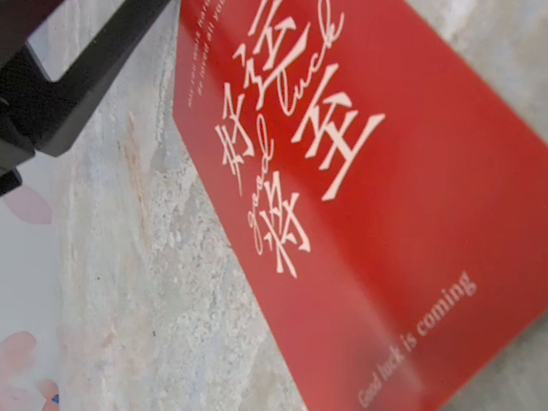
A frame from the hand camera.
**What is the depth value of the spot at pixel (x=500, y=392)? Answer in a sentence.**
The spot at pixel (x=500, y=392) lies at roughly 83 mm from the camera.

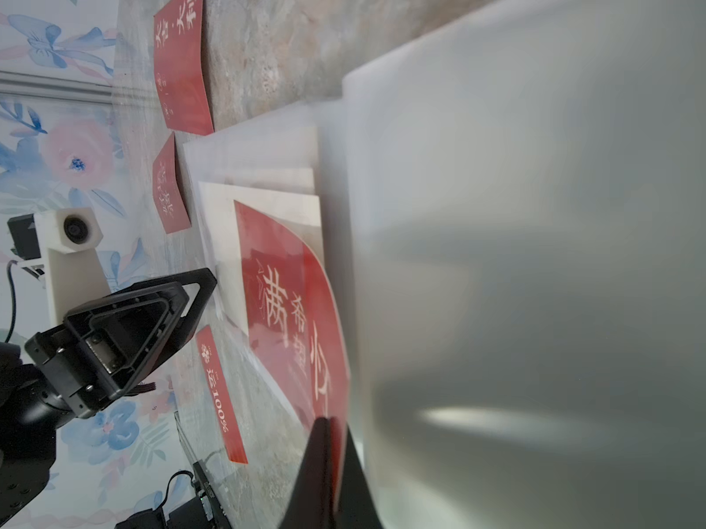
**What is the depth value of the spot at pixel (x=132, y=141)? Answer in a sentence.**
The spot at pixel (x=132, y=141) lies at roughly 488 mm from the camera.

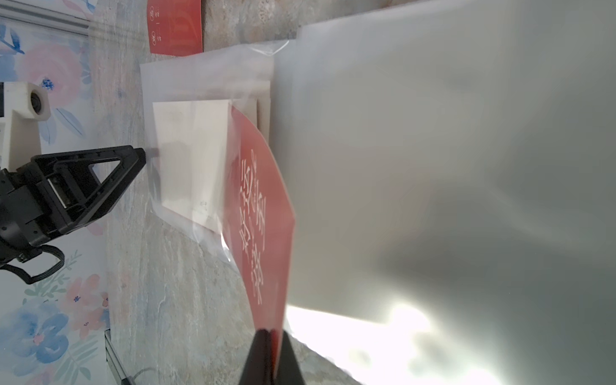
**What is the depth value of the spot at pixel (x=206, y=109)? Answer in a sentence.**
The spot at pixel (x=206, y=109) lies at roughly 194 mm from the camera.

